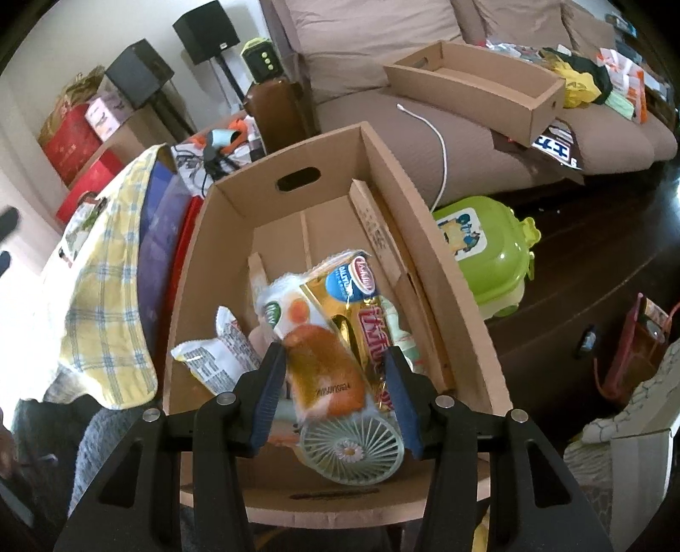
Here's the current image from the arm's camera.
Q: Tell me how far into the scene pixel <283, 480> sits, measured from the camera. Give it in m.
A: 0.204 m
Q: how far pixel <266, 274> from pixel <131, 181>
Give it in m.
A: 0.238 m
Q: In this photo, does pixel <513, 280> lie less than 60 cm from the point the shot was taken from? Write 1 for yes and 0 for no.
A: 1
